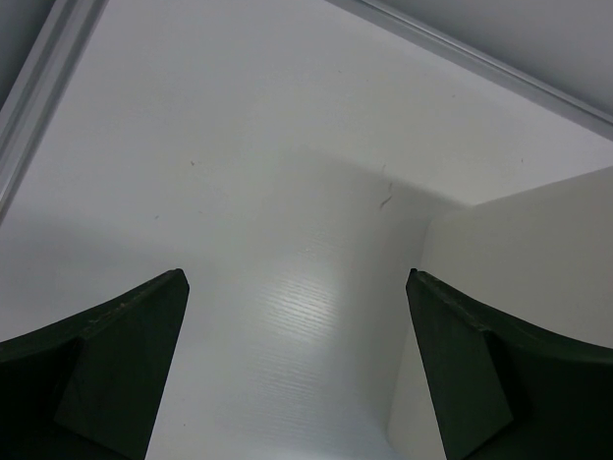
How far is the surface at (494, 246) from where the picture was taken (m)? 0.334 m
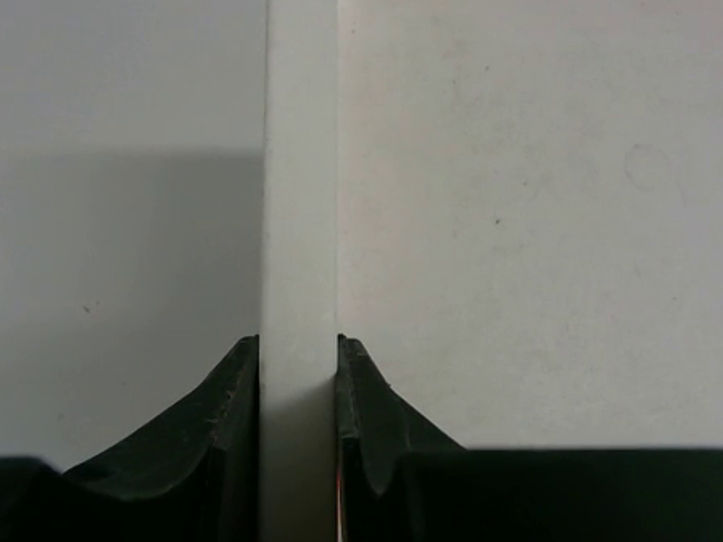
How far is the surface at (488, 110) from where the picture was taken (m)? 0.169 m
